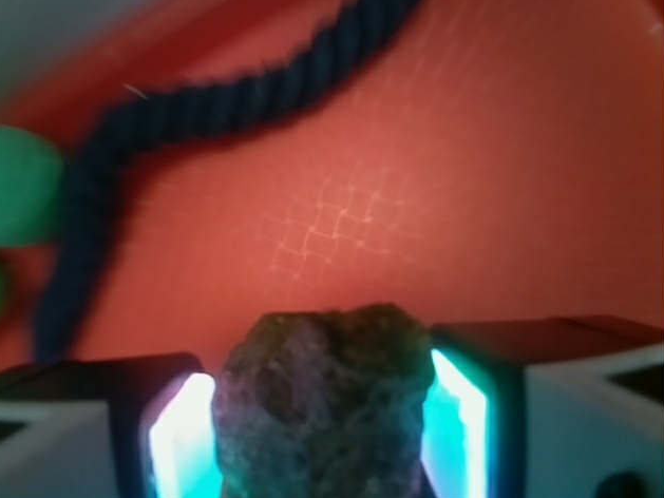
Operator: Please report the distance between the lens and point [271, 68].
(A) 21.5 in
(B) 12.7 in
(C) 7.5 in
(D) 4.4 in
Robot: (D)
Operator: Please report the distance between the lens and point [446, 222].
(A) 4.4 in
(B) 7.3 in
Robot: (A)
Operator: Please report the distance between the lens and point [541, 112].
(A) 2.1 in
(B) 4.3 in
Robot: (B)
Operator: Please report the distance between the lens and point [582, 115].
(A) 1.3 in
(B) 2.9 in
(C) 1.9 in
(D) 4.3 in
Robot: (D)
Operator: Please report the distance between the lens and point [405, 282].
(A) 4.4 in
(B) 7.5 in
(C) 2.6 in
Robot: (A)
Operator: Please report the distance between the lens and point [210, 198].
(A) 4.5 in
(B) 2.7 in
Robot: (A)
